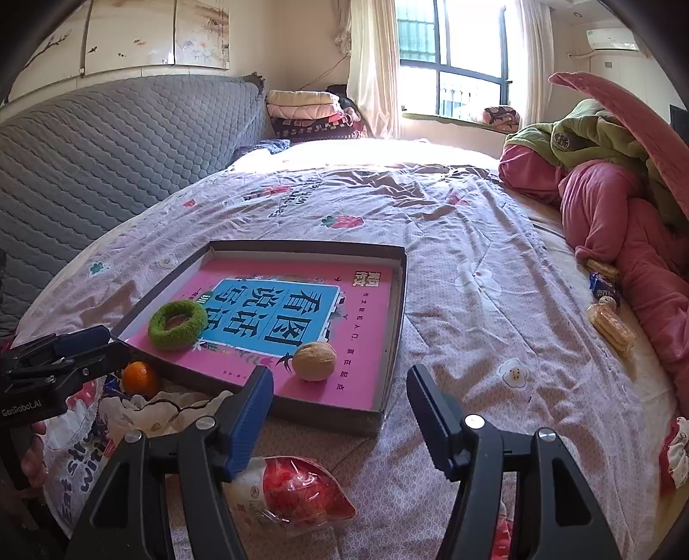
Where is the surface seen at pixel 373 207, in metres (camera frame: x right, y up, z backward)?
(0.064, 0.190, -0.507)

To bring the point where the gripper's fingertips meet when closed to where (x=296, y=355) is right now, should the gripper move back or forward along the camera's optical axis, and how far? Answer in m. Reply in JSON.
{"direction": "forward", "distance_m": 0.064}

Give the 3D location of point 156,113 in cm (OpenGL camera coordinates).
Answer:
(-73.3, 74.6, -64.4)

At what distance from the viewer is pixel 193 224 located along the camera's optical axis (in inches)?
19.12

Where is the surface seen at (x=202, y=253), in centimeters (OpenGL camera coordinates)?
(-21.8, 7.6, -36.9)

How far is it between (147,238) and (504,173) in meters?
1.05

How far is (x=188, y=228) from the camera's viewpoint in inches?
18.53

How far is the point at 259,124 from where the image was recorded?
4.609ft

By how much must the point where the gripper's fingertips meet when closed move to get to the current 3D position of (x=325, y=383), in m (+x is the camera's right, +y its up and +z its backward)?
(-0.014, -0.027, -0.071)

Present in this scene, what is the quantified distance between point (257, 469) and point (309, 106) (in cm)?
200.1

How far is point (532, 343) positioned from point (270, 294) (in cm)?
29.7

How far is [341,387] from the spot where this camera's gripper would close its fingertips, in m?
0.07

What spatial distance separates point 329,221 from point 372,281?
206 millimetres

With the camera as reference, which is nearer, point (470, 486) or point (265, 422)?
point (470, 486)

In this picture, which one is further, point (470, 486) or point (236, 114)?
point (236, 114)

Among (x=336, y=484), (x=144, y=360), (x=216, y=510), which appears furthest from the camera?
(x=144, y=360)

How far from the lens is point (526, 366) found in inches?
7.83

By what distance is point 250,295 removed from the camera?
0.998ft

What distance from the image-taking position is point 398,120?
2.09 meters

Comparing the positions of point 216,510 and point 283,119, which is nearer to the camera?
point 216,510

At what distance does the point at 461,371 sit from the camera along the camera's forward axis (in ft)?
0.67

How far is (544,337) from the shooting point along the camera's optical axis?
224 millimetres

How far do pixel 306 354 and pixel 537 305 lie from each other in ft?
0.92

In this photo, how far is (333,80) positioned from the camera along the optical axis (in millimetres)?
1938

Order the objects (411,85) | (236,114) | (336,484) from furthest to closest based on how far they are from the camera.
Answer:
(411,85) > (236,114) > (336,484)

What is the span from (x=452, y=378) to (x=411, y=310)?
0.10 m

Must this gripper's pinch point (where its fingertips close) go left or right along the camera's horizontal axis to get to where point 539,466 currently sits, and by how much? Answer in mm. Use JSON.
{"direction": "right", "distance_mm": 55}
